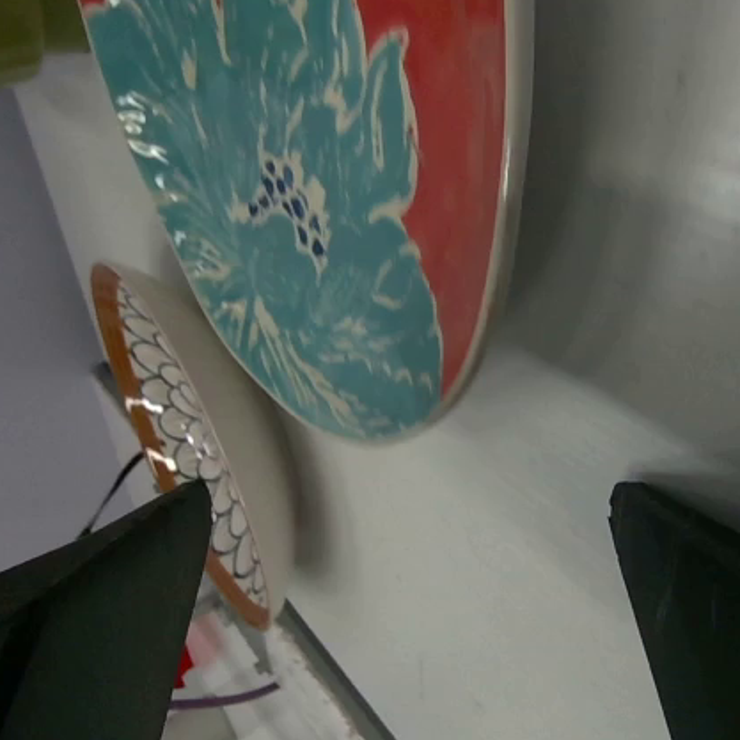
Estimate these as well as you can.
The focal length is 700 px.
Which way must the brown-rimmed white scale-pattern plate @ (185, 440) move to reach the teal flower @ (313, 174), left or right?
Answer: right
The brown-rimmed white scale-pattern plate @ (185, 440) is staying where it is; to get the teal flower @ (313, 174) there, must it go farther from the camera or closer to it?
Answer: farther
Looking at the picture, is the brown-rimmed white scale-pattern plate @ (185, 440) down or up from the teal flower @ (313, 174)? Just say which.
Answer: down
